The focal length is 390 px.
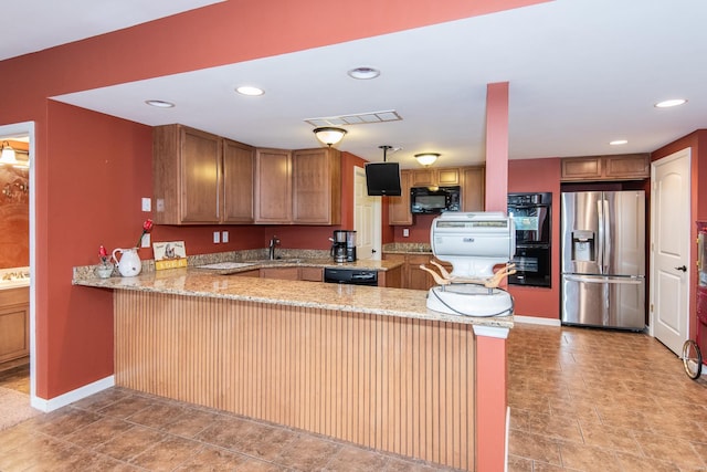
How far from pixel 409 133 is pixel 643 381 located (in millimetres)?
2904

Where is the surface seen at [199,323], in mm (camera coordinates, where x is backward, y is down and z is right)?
(-2852, 632, -1117)

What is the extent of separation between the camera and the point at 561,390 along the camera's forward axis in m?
3.11

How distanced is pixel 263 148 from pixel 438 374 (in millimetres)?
3166

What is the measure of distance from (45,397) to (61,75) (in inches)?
85.7

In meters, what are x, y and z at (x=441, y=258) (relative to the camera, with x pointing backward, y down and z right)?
(-2.04, 0.11, 0.45)

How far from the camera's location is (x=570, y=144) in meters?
4.15

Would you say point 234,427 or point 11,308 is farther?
point 11,308

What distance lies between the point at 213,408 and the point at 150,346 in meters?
0.71

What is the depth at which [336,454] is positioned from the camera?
2.26m

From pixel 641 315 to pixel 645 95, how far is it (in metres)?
3.21

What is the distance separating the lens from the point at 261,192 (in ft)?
14.4

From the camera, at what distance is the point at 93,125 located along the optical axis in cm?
292

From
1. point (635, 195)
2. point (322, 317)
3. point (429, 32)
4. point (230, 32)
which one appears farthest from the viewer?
point (635, 195)

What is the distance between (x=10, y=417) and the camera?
2645 mm

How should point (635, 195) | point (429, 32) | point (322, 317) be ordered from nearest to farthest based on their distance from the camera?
point (429, 32) → point (322, 317) → point (635, 195)

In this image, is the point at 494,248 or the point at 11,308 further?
the point at 11,308

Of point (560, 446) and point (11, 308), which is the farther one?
point (11, 308)

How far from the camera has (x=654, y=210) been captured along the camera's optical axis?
14.7ft

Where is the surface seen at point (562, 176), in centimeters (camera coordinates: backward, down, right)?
(-503, -76, 267)

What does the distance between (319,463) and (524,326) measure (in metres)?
3.65

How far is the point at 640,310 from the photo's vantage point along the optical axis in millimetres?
4688

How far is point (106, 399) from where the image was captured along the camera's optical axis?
2916mm
